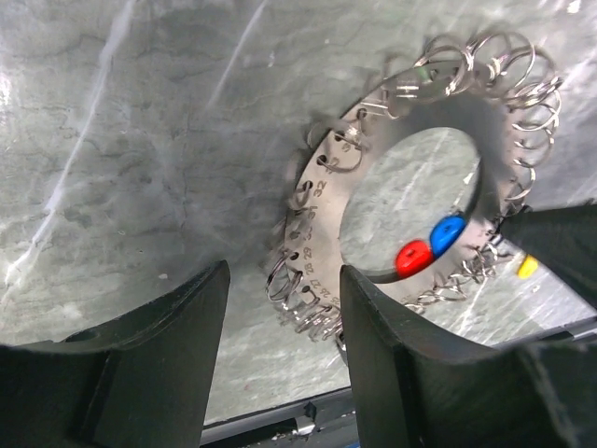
> Moving left or right — which one takes the gripper toward the red key @ (415, 256)?
Right
> Hey, the gripper's getting a bit close to the blue key @ (449, 229) — which way should it scoot sideways to back off?
Left
> Can you tell me whether moving the gripper 3 inches forward would leave its fingertips short of the red key @ (415, 256)? True or false?
False
